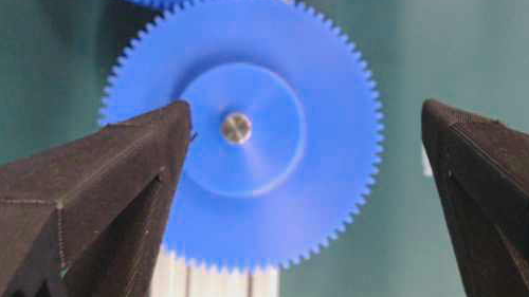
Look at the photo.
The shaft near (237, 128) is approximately 1 centimetre in width.
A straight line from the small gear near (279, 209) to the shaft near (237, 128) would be 4 centimetres long.
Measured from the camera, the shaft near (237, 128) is 27 centimetres away.
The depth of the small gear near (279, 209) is 28 centimetres.
